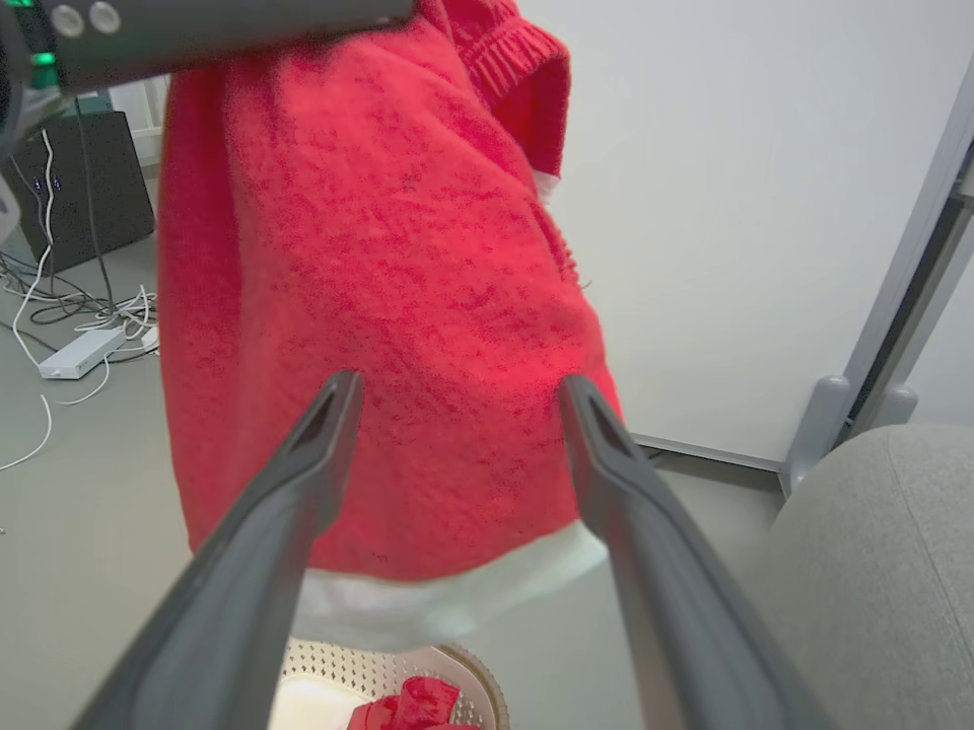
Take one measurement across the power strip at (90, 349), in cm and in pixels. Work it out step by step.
Real size ≈ 20.8 cm
Edge pixels: (47, 379), (122, 328)
Apparent size = √((122 − 47)² + (379 − 328)²) = 91 px
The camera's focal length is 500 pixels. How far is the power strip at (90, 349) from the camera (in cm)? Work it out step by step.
Depth = focal length × real size ÷ apparent size = 500 × 20.8 ÷ 91 = 114.3 cm
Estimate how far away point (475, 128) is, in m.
0.113
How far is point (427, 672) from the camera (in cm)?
44.9
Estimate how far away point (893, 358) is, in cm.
61.8
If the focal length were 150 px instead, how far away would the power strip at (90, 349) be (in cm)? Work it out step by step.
Depth = focal length × real size ÷ apparent size = 150 × 20.8 ÷ 91 = 34.3 cm
